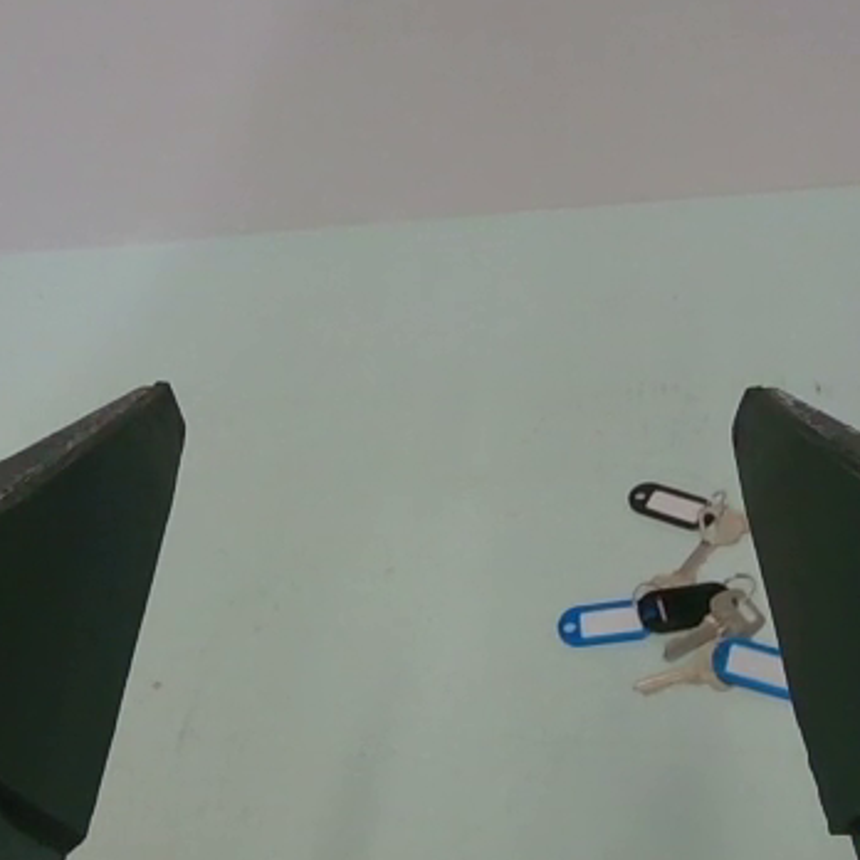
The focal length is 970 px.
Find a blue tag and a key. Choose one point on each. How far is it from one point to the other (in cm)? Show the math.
Blue tag: at (604, 623), depth: about 47.9 cm
Key: at (695, 673), depth: about 44.8 cm
Difference in the image plane: about 4.0 cm
Depth difference = 47.9 - 44.8 = 3.1 cm
Total distance = sqrt(difference in the image plane^2 + depth difference^2) = sqrt(4.0^2 + 3.1^2) = 5.1 cm
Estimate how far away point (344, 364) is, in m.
0.693
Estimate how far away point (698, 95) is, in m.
0.731
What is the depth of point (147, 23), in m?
0.771
